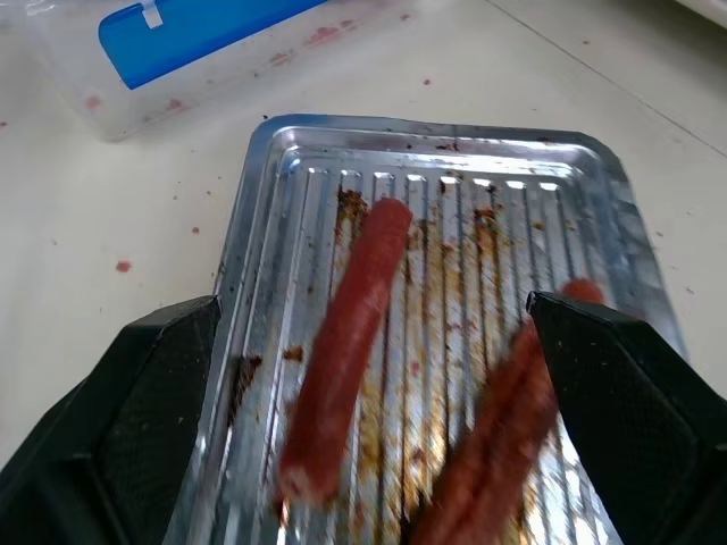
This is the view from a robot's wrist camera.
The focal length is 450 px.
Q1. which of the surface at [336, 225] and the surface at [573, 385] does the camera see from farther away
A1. the surface at [336, 225]

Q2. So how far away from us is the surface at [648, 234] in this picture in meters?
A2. 0.165 m

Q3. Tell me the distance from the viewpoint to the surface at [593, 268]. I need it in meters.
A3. 0.161 m

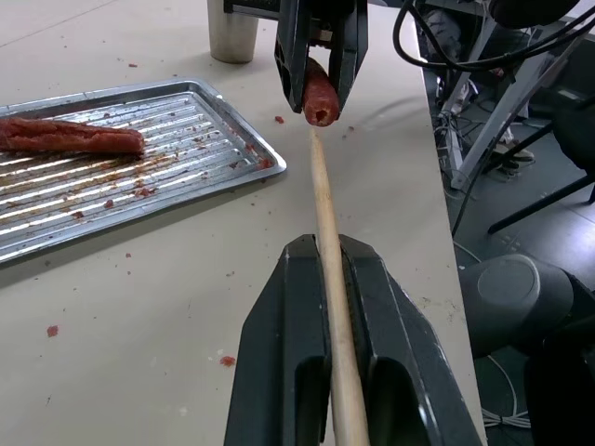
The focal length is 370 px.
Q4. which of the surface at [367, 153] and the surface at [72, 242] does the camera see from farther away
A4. the surface at [367, 153]

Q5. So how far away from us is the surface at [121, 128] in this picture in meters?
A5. 0.270 m

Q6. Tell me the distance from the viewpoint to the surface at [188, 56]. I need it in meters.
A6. 0.394 m

